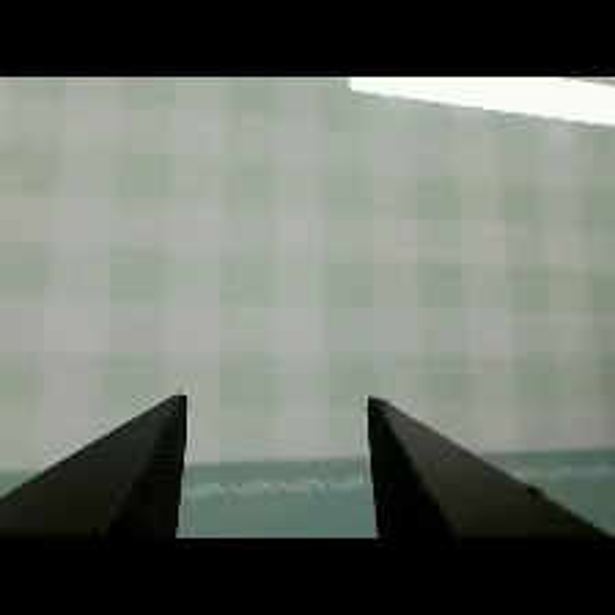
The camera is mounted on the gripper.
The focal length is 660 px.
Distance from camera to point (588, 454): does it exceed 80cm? nope
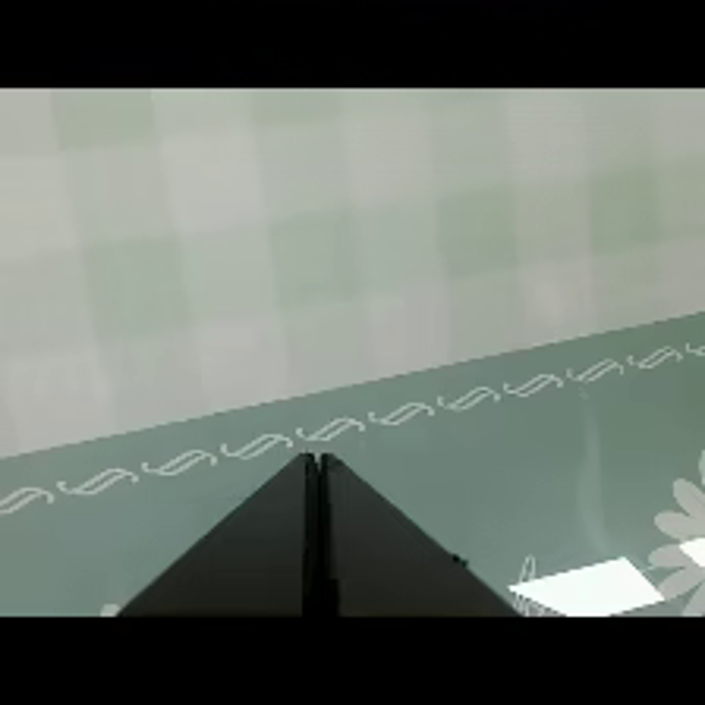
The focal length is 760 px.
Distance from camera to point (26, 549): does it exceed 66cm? nope
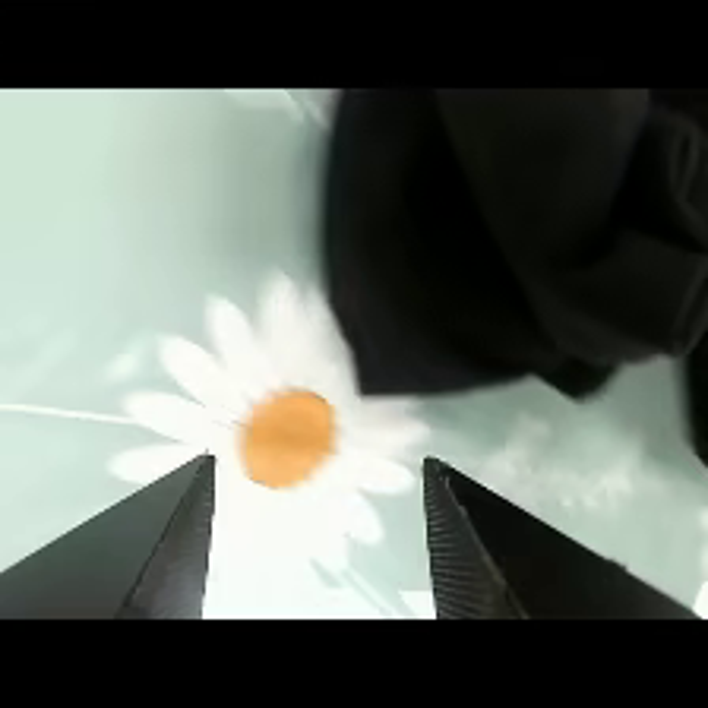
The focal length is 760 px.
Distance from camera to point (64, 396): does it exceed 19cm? yep
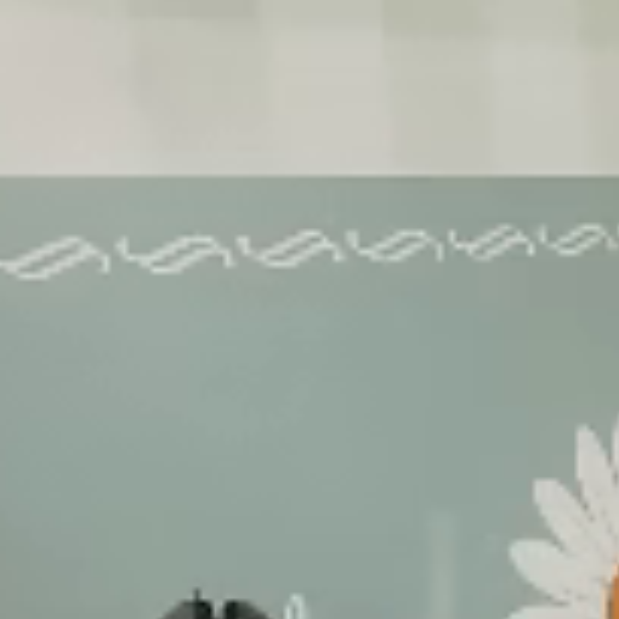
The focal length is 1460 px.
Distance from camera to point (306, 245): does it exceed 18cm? yep
